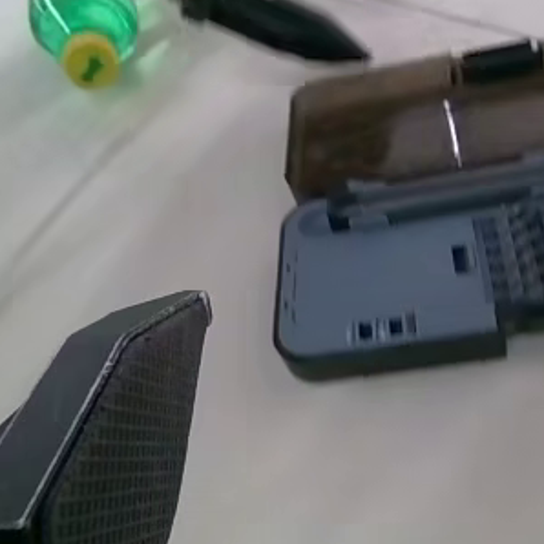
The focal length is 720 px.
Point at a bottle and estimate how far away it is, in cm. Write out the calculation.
Location: (84, 6)
Endpoints: (28, 12), (136, 12)
Span in the image = 136 − 28 = 108 px
Actual span ≈ 6.2 cm
Depth = focal length × actual span / span in the image = 720 × 6.2 / 108 = 41.3 cm
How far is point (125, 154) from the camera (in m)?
0.39
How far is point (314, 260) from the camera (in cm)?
28.7
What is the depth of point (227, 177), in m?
0.35
